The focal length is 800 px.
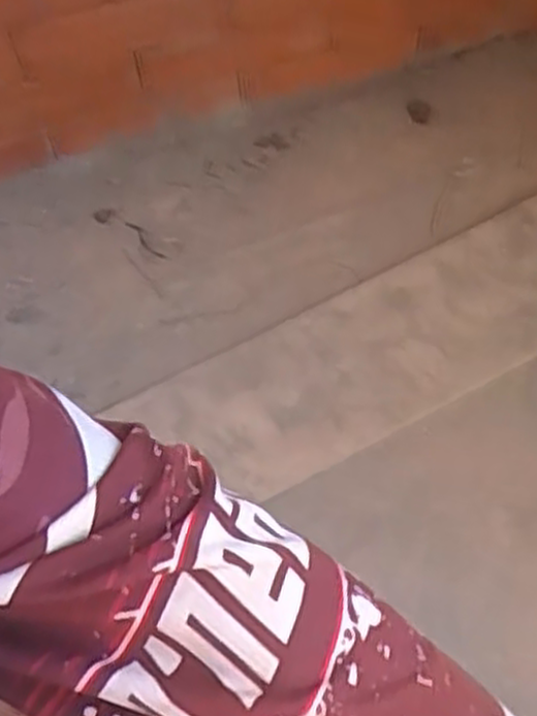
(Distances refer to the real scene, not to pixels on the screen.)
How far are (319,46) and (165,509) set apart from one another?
0.795m

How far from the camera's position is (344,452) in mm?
700

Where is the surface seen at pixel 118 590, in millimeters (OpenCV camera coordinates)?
(-48, 73, 254)

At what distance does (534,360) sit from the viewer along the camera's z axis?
2.452ft

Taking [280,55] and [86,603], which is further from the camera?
[280,55]

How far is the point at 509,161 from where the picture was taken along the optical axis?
924mm

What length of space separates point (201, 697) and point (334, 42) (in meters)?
0.831

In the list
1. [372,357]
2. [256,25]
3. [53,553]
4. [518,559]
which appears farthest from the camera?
[256,25]

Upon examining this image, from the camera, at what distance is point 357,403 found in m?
0.717

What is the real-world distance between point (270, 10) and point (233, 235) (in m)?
0.249

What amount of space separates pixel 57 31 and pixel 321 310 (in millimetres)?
394

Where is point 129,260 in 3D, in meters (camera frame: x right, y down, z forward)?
(-0.147, -0.104, 0.840)

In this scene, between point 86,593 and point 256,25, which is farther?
point 256,25

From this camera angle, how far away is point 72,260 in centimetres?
85.4

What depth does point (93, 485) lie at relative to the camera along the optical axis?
0.839 feet

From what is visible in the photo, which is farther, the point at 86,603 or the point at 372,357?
the point at 372,357

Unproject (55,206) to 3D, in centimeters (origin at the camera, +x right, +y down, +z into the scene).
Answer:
(-23.8, -16.9, 88.0)

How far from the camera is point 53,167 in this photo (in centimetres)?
90.6

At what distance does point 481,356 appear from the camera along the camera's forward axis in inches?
29.72

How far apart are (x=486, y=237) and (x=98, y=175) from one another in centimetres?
43.4

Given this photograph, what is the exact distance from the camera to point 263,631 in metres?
0.255

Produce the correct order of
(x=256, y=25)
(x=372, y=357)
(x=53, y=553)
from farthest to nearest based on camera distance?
(x=256, y=25) → (x=372, y=357) → (x=53, y=553)

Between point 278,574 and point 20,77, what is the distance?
72.9 centimetres
